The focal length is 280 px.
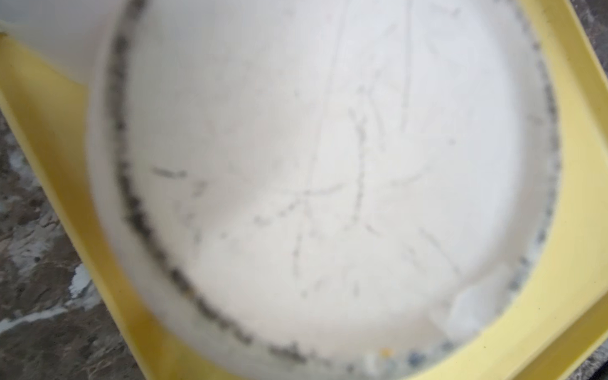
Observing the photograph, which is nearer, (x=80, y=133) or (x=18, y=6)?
(x=18, y=6)

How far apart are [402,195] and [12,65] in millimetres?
157

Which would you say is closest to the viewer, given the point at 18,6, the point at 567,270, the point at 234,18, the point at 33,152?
the point at 234,18

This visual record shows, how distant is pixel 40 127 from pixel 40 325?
0.073 metres

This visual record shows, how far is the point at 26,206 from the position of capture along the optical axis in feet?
0.386

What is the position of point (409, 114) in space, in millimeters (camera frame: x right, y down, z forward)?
(18, -12, 47)

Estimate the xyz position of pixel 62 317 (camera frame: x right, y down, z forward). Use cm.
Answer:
(-9.6, 4.8, 11.5)

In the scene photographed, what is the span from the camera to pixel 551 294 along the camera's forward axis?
14.6 cm

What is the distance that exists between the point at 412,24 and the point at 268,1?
0.025 meters

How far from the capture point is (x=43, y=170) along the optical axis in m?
0.107

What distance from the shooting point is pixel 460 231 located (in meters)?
0.044

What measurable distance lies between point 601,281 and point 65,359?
0.271 meters

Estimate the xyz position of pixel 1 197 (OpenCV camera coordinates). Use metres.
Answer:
(-0.120, 0.003, 0.117)

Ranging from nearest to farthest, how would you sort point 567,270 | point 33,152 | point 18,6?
1. point 18,6
2. point 33,152
3. point 567,270

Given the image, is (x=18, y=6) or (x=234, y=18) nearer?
(x=234, y=18)

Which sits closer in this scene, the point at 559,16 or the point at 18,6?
the point at 18,6

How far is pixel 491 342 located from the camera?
138 millimetres

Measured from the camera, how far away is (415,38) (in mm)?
48

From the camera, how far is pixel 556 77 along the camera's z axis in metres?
0.161

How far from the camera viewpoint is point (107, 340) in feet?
0.382

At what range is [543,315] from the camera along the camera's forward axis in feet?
0.473

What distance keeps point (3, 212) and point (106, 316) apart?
0.055m
